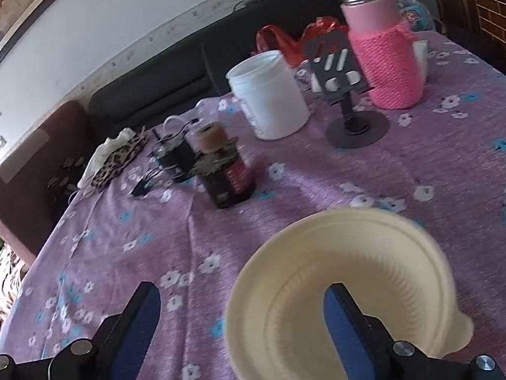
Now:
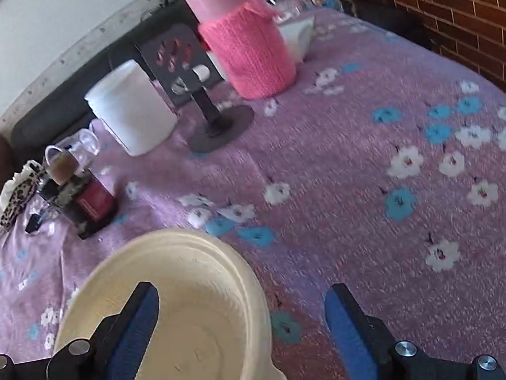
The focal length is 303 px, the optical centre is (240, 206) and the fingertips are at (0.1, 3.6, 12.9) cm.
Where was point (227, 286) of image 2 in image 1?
[401, 259]
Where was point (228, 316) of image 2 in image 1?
[395, 286]
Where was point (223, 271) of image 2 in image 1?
[410, 246]
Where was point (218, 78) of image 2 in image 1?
[366, 85]
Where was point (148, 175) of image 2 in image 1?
[292, 160]
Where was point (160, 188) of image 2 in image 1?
[313, 173]
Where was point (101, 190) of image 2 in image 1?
[243, 166]
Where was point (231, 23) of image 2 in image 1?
[384, 40]
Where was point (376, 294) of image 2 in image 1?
[499, 278]
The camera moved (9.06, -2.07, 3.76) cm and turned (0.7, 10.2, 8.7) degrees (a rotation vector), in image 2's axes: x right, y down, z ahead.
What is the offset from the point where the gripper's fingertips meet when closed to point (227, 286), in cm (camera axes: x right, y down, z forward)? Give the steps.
Match in image 1: (401, 259)
Lens distortion: too large to triangulate
Depth by eye ≈ 16.0 cm
Right of the camera = (x − centre x) × depth / focal length = (227 − 240) × 16.0 / 303 = -0.7 cm
Down from the camera = (y − centre y) × depth / focal length = (286 − 206) × 16.0 / 303 = 4.2 cm
Offset = (right, down, depth) − fingertips = (-0.7, 4.2, 16.0) − (0.1, 3.6, 12.9) = (-0.8, 0.6, 3.1) cm
Would closing now pinch that exact spot? no
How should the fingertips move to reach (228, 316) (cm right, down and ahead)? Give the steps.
Match in image 1: (395, 286)
Lens distortion: too large to triangulate
Depth by eye ≈ 17.5 cm
Right of the camera ≈ -0.7 cm
Down from the camera ≈ 6.6 cm
Offset = (right, down, depth) − fingertips = (-0.7, 6.6, 17.5) − (0.1, 3.6, 12.9) = (-0.8, 3.0, 4.6) cm
Would closing now pinch that exact spot? no
